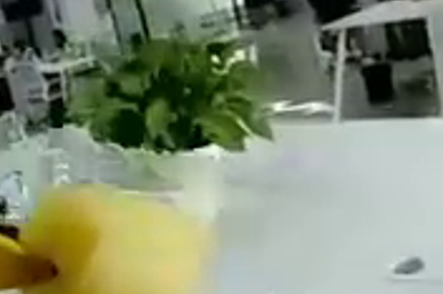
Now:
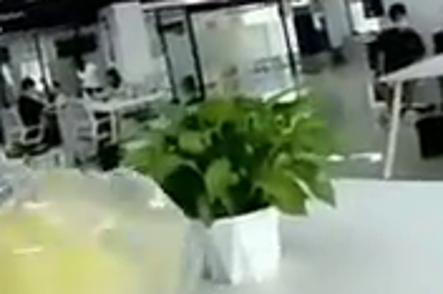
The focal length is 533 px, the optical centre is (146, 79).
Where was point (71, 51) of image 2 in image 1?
[18, 14]
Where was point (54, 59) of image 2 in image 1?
[1, 23]
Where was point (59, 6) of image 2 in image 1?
out of view
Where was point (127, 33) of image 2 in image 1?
out of view
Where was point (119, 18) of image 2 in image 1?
out of view
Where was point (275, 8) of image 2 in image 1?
out of view
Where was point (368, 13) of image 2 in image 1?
out of view
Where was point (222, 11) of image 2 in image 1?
out of view
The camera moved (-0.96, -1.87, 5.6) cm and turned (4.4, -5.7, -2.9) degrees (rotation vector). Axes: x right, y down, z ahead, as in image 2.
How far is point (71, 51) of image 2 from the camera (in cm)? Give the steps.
In image 1: (18, 14)
Lens distortion: small
With the camera's turn undone = (18, 14) rotated by (-4.4, 5.7, 2.9) degrees = (76, 51)
Shift in x = 76 - 71 = 5 px, too small to triangulate
Depth by eye: about 580.6 cm
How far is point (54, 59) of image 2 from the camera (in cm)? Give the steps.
In image 1: (1, 23)
Lens distortion: too large to triangulate
Depth by eye: about 583.9 cm
